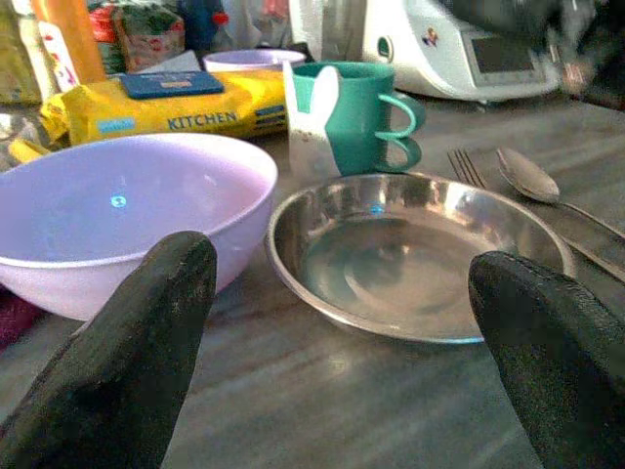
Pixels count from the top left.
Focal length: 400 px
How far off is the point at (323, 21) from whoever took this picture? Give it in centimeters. 64.9 centimeters
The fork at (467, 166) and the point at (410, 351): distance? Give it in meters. 0.235 meters
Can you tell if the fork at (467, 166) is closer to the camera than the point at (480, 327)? No
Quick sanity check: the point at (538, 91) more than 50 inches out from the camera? No
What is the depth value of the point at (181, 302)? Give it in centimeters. 7.8 centimeters
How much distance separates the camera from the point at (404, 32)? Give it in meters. 0.512 meters
